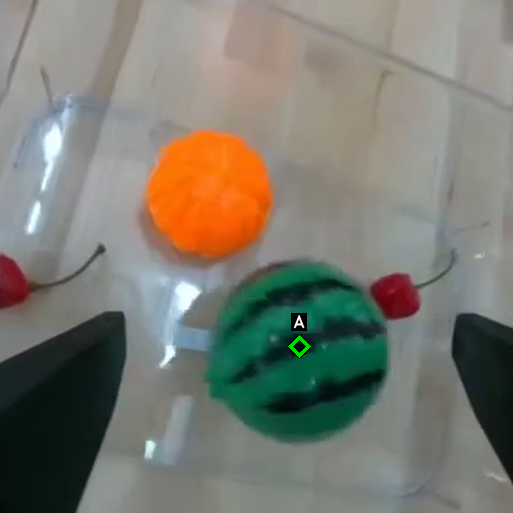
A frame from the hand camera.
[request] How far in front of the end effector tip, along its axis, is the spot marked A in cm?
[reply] 4.6 cm.
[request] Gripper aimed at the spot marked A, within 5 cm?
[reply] Yep.
